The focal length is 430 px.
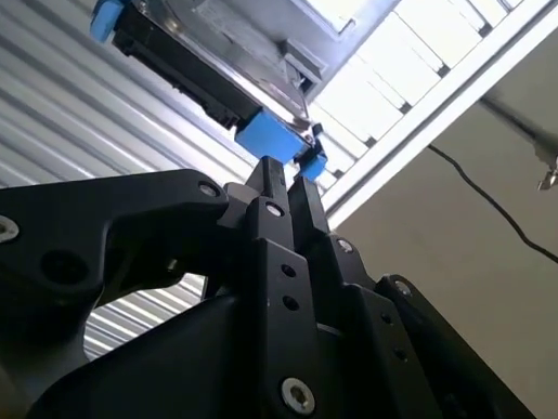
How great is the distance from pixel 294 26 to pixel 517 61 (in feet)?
0.581

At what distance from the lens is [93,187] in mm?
88

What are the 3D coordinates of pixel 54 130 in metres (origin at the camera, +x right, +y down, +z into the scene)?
(-0.190, -0.067, 0.354)

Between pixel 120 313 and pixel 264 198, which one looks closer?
pixel 264 198

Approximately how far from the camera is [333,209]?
0.408m

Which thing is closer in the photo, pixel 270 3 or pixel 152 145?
pixel 270 3

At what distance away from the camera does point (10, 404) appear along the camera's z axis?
60 mm

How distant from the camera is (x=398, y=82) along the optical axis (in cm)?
34.1

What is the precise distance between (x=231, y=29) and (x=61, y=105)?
18.4cm

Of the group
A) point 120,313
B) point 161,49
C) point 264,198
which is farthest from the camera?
point 120,313

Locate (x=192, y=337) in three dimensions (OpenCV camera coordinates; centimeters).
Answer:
(-1.5, 2.2, 7.4)

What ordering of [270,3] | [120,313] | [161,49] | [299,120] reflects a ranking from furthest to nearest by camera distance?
[120,313] > [270,3] > [299,120] > [161,49]

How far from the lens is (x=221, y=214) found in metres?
0.109

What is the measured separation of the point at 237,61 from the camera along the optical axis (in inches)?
7.82

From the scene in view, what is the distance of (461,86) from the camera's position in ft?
1.137

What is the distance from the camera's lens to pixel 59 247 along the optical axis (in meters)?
0.070

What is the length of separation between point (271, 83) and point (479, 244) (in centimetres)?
66.6

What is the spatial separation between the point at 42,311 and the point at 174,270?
0.140ft

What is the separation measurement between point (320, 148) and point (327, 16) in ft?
0.459

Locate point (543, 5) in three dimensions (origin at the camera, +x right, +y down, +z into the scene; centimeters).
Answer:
(19.4, -14.9, 31.3)

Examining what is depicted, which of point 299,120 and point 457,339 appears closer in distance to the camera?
point 457,339

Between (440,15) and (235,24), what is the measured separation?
0.513 feet

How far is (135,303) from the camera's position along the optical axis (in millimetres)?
471
